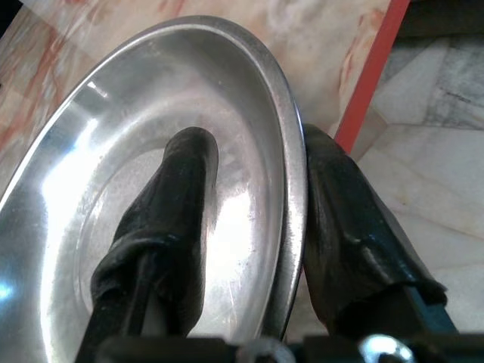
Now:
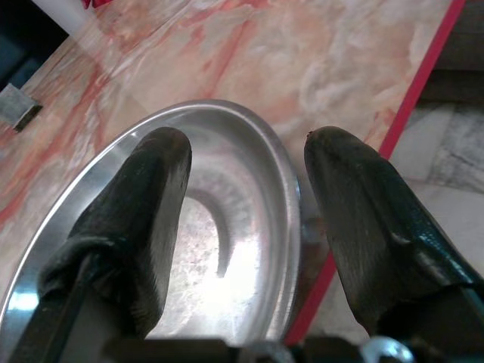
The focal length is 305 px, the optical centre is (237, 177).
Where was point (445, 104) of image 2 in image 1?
[439, 40]
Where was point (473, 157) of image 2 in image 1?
[470, 93]
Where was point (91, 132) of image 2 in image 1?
[49, 102]
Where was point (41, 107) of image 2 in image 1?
[1, 85]
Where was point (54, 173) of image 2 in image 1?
[15, 152]
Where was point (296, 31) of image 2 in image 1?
out of view
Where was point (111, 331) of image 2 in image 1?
on the gripper
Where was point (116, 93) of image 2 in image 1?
[72, 55]
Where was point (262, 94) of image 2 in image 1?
hidden
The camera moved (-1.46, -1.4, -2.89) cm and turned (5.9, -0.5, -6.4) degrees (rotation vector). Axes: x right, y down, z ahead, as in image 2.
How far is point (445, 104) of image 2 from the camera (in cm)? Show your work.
Match in image 1: (439, 40)
Lens distortion: small
Corrected for the turn = (439, 40) rotated by (-5.9, 0.5, 6.4) degrees = (447, 98)
Disparity in y = 98 - 104 = -6 px, too small to triangulate
Depth ≈ 93.1 cm
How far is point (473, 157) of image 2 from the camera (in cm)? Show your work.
Match in image 1: (470, 93)
Lens distortion: small
Corrected for the turn = (470, 93) rotated by (-5.9, 0.5, 6.4) degrees = (476, 152)
Disparity in y = 152 - 157 = -5 px, too small to triangulate
Depth ≈ 83.6 cm
